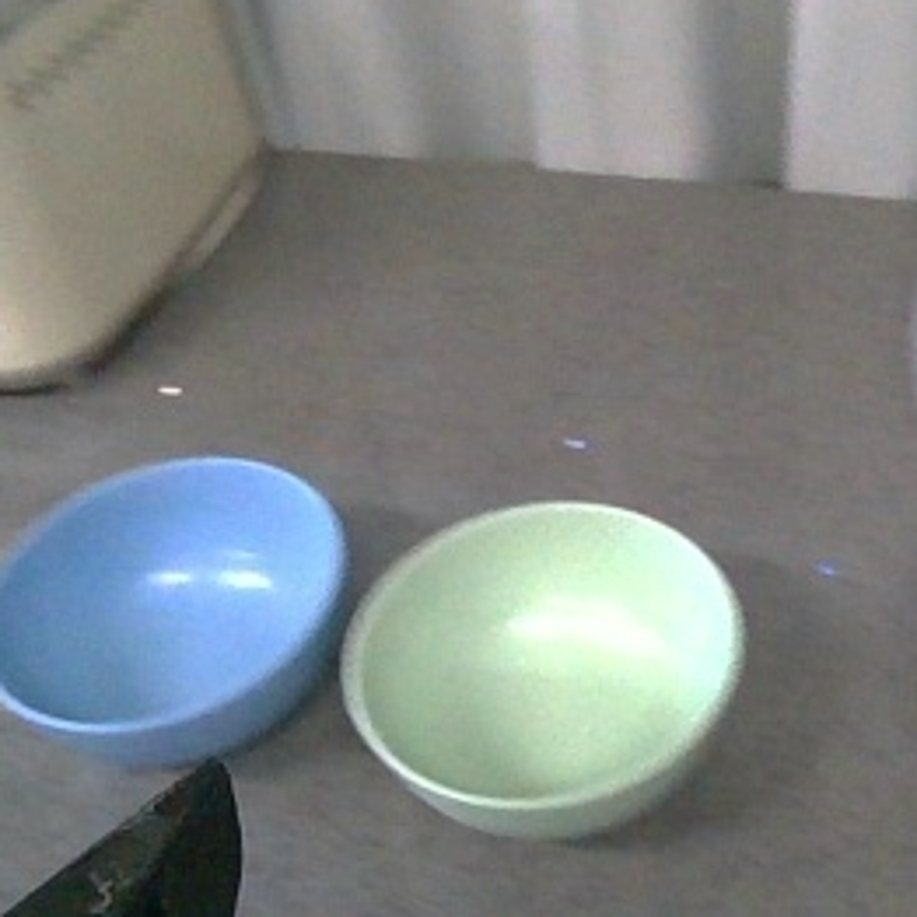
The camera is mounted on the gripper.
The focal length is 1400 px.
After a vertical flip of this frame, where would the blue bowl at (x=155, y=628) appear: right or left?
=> Left
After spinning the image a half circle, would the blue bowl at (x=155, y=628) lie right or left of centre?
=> Right
